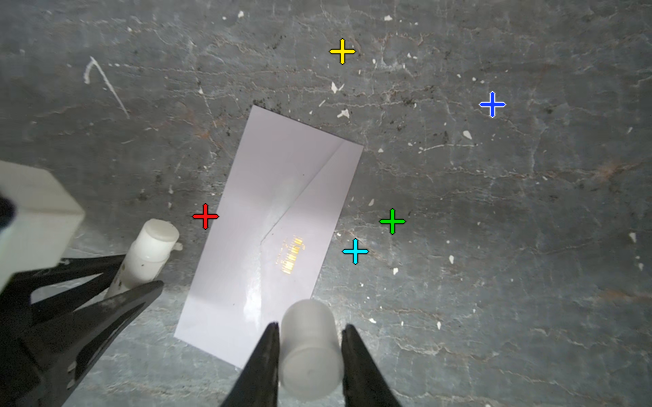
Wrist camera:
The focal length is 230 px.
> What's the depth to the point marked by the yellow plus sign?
Roughly 211mm
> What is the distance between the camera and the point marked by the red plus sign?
Roughly 218mm
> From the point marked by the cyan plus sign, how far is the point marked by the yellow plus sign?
Roughly 175mm
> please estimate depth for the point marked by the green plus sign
Roughly 208mm
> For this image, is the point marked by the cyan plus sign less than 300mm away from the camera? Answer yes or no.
Yes
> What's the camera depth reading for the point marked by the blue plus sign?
Roughly 203mm
